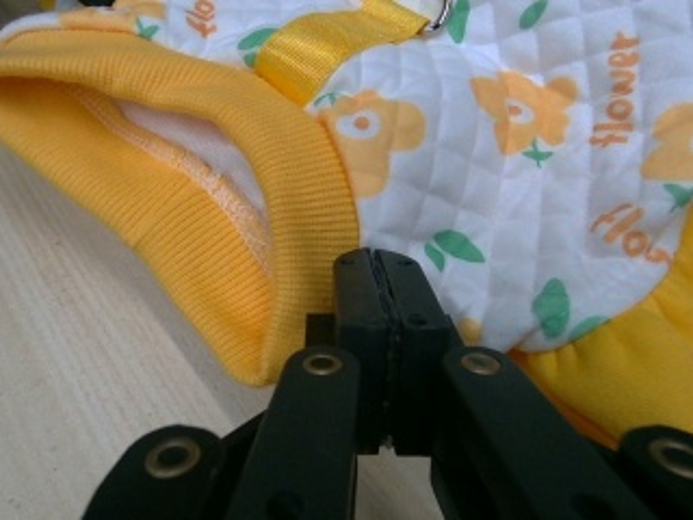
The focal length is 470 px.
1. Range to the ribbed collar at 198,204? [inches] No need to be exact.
~4 inches
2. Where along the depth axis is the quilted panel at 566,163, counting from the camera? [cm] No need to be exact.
~10 centimeters
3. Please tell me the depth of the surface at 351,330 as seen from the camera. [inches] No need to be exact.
~3 inches
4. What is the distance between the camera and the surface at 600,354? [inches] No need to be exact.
~4 inches
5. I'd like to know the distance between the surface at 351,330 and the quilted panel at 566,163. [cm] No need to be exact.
~6 centimeters
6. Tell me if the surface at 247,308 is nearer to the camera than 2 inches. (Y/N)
N
